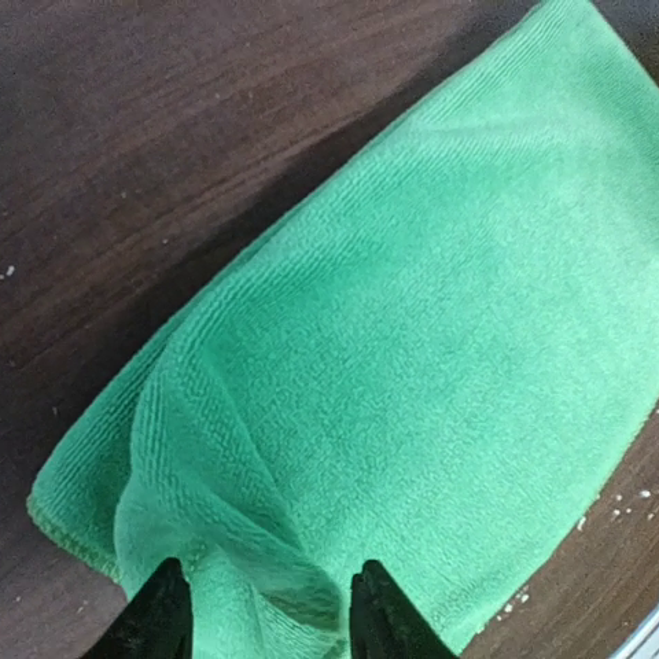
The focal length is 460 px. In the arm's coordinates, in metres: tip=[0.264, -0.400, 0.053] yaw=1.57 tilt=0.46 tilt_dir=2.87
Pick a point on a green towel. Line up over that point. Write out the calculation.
Green towel: pixel (413, 380)
Going straight down, the gripper lands at: (262, 555)
Gap right in the picture ≈ 0.045 m
Gap up in the picture ≈ 0.043 m
Picture right, in the arm's axes = (cos(yaw), sin(yaw)) = (cos(1.57), sin(1.57)) = (0.001, 1.000)
Picture up, in the arm's axes = (-sin(yaw), cos(yaw)) = (-1.000, 0.001)
Move = gap right × picture right + gap up × picture up = 0.045 × (0.001, 1.000) + 0.043 × (-1.000, 0.001) = (-0.043, 0.045) m
New position = tip + move = (0.264, -0.400) + (-0.043, 0.045) = (0.221, -0.355) m
Length of the move = √((-0.043)² + 0.045²) = 0.062 m
Lined up already (within 0.02 m)? 0.062 ≥ 0.02, so no
